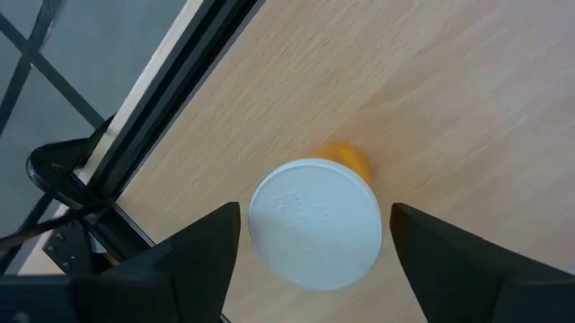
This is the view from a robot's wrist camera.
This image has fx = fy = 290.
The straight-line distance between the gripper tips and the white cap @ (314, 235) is 1.7 centimetres.
